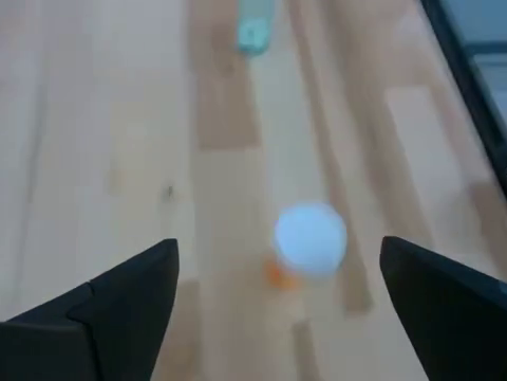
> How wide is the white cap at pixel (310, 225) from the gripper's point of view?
2.5cm
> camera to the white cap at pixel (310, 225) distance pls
12.2cm
